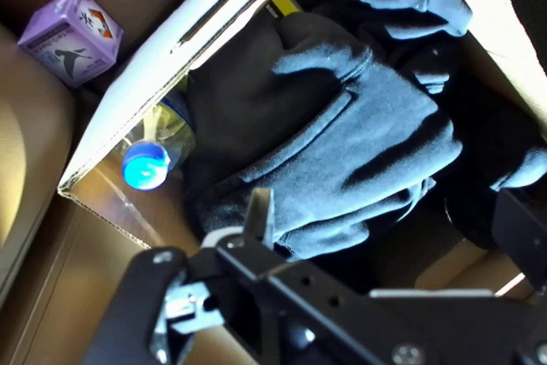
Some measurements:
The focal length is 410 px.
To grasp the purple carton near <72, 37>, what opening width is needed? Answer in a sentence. The purple carton near <72, 37> is roughly 8.6 centimeters across.
